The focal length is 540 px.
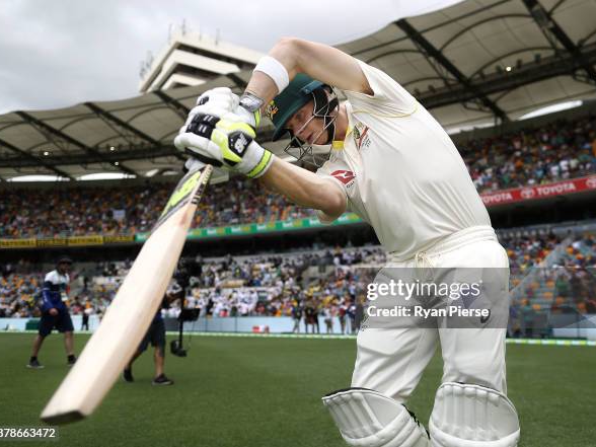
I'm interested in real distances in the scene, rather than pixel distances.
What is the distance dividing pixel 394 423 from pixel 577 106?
29572mm

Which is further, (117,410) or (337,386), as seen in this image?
(337,386)

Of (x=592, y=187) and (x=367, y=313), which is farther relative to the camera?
(x=592, y=187)

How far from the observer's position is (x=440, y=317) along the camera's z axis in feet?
8.11

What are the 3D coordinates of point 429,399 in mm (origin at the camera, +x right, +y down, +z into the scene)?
(1506, 2022, 6138)

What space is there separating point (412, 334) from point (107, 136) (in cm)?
3366

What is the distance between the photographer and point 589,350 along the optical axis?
11.9 metres

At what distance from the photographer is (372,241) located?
31898 millimetres

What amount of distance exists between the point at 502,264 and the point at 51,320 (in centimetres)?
1002

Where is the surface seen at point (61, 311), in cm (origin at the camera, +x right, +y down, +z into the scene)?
(-464, 173, 1051)

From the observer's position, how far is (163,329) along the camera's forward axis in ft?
26.9

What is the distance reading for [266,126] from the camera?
28097 mm

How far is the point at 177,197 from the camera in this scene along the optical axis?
217 centimetres

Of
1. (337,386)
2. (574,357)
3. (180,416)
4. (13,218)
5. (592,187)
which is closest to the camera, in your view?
(180,416)

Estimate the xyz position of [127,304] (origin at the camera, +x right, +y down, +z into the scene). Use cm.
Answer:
(-54, 25, 168)

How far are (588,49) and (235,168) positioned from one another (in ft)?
76.6

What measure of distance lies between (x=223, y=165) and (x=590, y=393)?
6.19 m

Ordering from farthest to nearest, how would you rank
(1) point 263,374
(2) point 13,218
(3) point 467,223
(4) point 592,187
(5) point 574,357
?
(2) point 13,218 > (4) point 592,187 > (5) point 574,357 > (1) point 263,374 > (3) point 467,223

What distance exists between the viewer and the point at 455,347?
91.1 inches

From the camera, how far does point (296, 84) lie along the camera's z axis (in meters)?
2.74

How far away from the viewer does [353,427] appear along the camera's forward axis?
2.38 m

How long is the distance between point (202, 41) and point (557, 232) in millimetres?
66271

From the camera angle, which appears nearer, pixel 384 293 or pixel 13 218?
pixel 384 293
